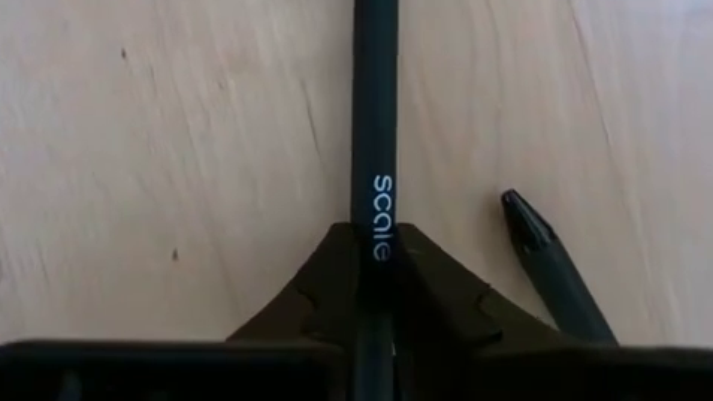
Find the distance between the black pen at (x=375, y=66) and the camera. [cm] 9.6 cm
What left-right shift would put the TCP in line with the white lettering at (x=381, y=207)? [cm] Right: 0.1 cm
